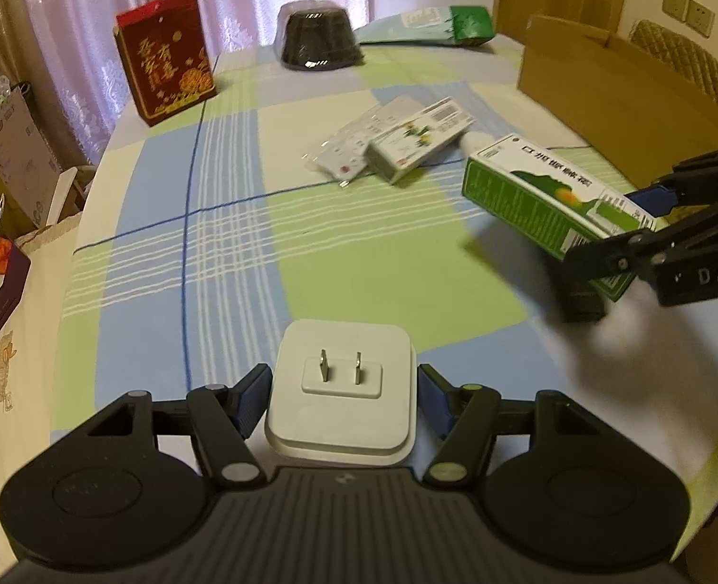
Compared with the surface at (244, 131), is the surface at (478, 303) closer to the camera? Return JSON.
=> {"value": true}
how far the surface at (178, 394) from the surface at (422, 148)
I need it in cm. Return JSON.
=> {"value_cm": 26.5}
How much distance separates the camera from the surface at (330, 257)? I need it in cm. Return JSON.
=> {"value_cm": 24.7}
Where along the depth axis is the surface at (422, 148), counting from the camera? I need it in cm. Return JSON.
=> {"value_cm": 28.3}
